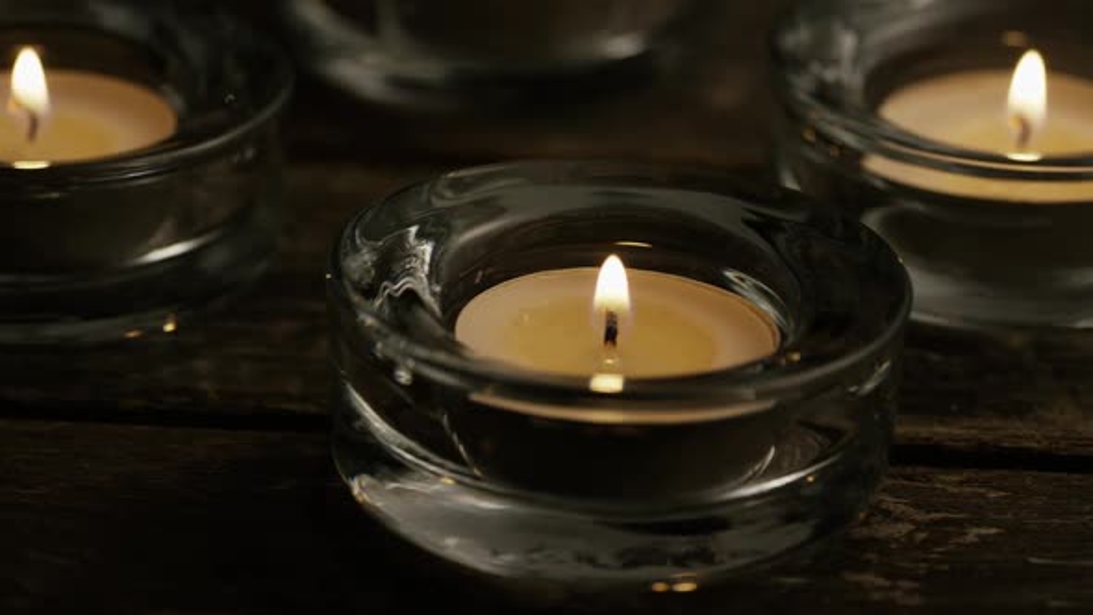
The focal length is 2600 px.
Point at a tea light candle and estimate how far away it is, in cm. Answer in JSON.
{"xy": [615, 323], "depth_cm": 31.9}
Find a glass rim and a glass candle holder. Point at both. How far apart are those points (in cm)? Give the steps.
Glass rim: pixel (638, 393), depth ≈ 28.4 cm
Glass candle holder: pixel (640, 434), depth ≈ 28.7 cm
Offset in the image plane ≈ 0.5 cm
Depth offset = 28.7 - 28.4 = 0.3 cm
Straight-line distance = √(offset in the image plane² + depth offset²) = √(0.5² + 0.3²) = 0.6 cm
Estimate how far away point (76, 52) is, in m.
0.40
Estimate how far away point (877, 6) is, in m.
0.41
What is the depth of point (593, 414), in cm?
28.6
